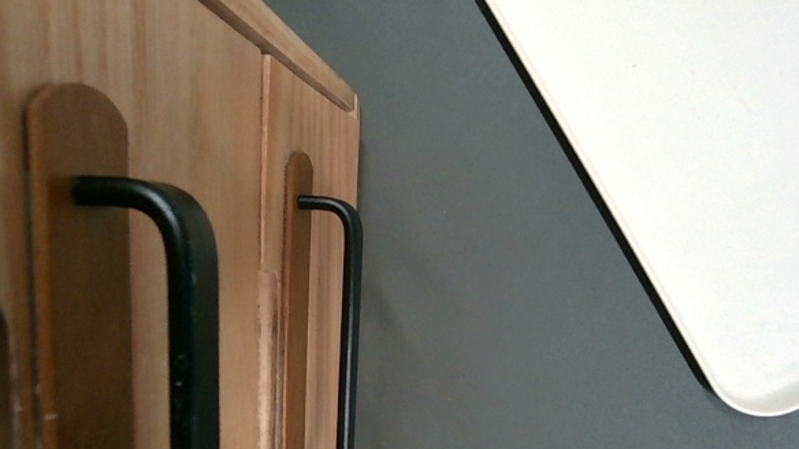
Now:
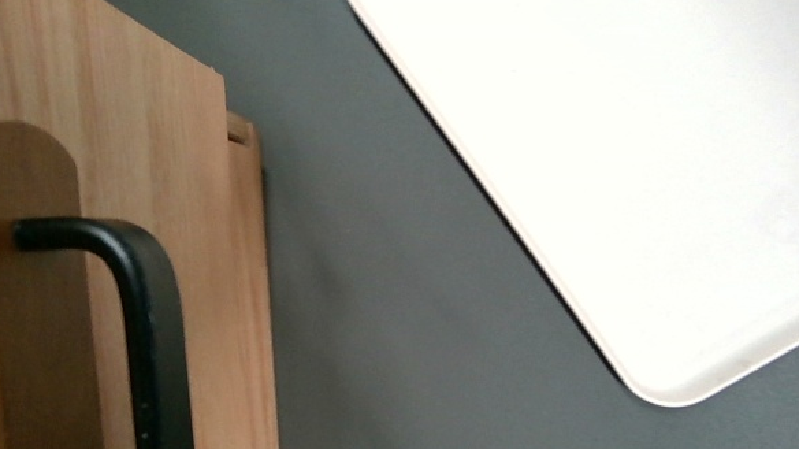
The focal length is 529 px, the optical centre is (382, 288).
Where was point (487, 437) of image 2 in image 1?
[563, 428]
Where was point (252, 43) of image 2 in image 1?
[364, 11]
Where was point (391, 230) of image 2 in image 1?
[489, 215]
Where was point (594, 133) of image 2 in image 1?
[710, 136]
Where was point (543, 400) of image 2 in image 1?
[624, 397]
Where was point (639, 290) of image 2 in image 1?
[736, 298]
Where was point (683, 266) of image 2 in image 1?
[784, 277]
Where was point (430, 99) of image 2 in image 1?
[544, 86]
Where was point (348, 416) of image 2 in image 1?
[423, 396]
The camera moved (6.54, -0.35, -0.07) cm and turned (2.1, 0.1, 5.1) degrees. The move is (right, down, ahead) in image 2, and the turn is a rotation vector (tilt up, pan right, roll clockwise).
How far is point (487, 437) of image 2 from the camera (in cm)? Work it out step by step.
Match in image 1: (563, 428)
Lens distortion: small
With the camera's turn undone = (563, 428) rotated by (-2.1, -0.1, -5.1) degrees = (576, 432)
Shift in x = 576 − 487 = 89 px
Pixels from centre = 576 − 382 = 194 px
Depth = (focal length × move right − pixels from centre × move ahead) / shift = (529 × 6.54 − 194 × (-0.07)) / 89 = (3459.66 − (-13.58)) / 89 = 3473.24 / 89 = 39.0 cm
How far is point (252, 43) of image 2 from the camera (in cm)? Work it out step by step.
Match in image 1: (364, 11)
Lens distortion: small
With the camera's turn undone = (364, 11) rotated by (-2.1, -0.1, -5.1) degrees = (340, 38)
Shift in x = 340 − 252 = 88 px
Pixels from centre = 340 − 382 = -42 px
Depth = (focal length × move right − pixels from centre × move ahead) / shift = (529 × 6.54 − (-42) × (-0.07)) / 88 = (3459.66 − 2.94) / 88 = 3456.72 / 88 = 39.3 cm
